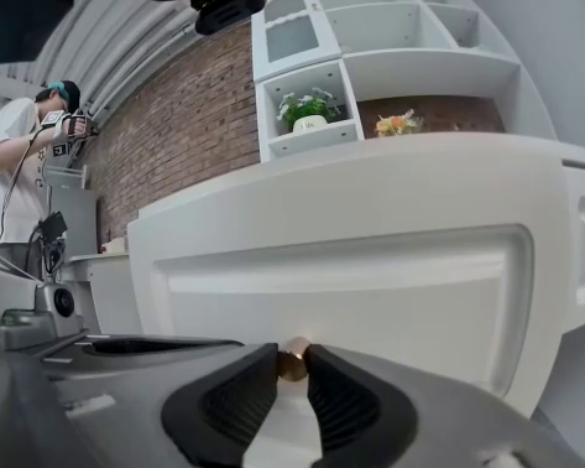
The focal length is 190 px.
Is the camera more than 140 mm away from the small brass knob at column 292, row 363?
No
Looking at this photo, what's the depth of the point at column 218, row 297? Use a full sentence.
The camera is separated from the point at column 218, row 297 by 117 mm.
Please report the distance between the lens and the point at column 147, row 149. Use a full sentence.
The photo places the point at column 147, row 149 at a depth of 1181 mm.
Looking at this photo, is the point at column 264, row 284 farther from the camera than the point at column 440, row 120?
No
